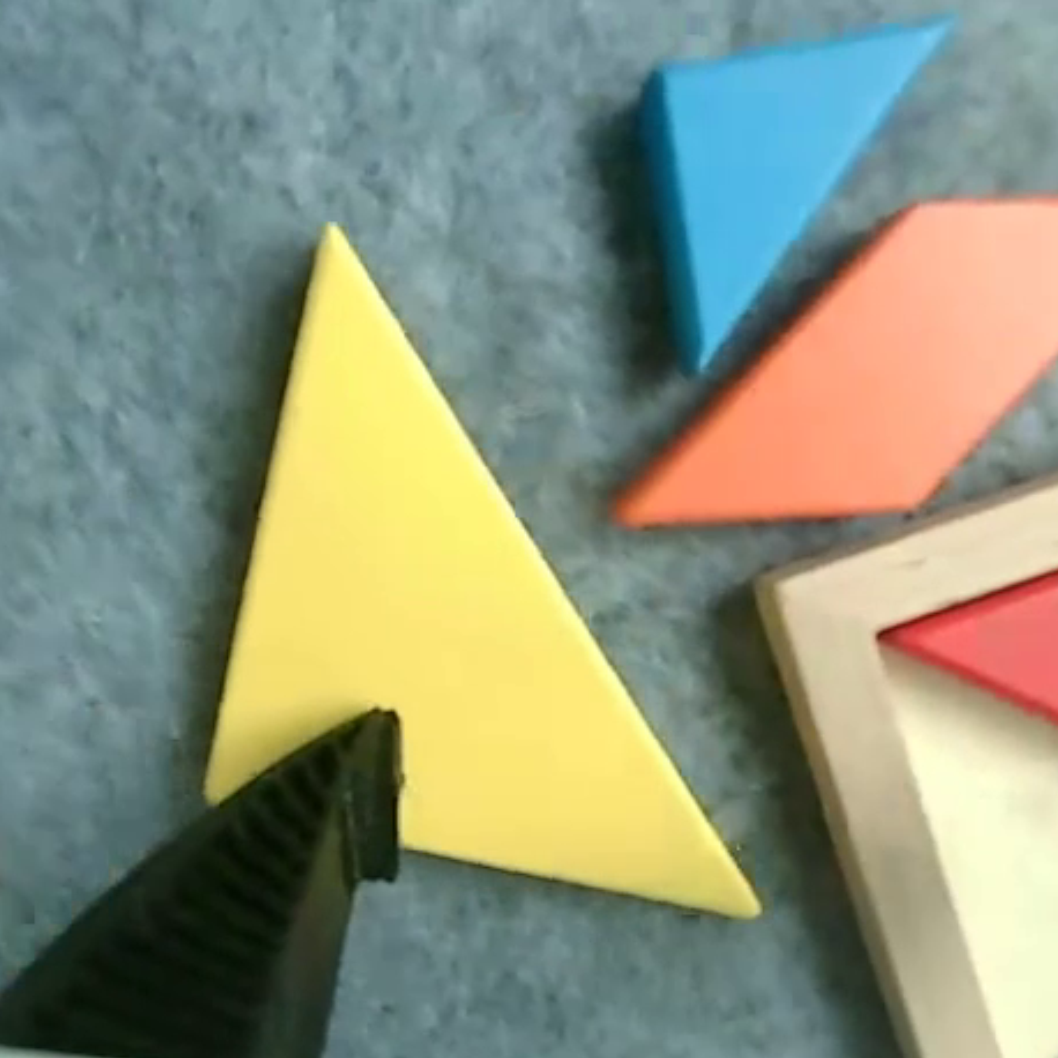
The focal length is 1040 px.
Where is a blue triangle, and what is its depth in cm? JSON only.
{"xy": [754, 151], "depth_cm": 11.0}
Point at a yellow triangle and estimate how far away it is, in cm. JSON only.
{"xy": [416, 673], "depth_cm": 12.2}
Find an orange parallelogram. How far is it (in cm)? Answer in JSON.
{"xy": [902, 361], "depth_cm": 11.5}
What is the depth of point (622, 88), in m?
0.12
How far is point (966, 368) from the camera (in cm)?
11.5
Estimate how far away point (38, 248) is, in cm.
11.6
